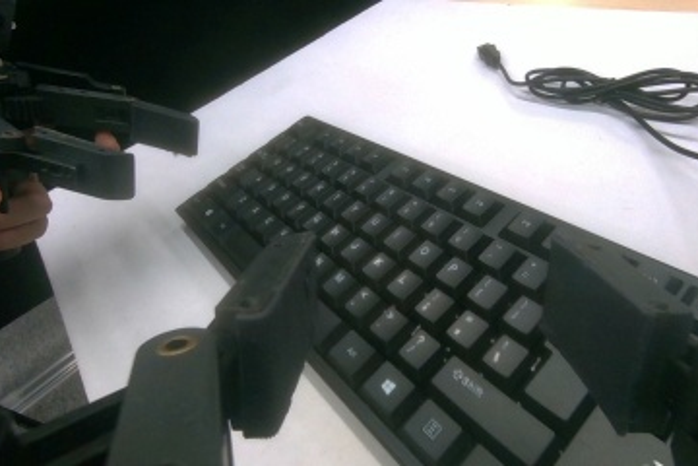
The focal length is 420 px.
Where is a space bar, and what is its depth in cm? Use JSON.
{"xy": [520, 435], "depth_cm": 14.1}
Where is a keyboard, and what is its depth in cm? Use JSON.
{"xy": [435, 356], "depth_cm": 16.9}
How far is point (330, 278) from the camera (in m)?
0.215
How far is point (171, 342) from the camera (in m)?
0.066
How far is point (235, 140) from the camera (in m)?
0.393
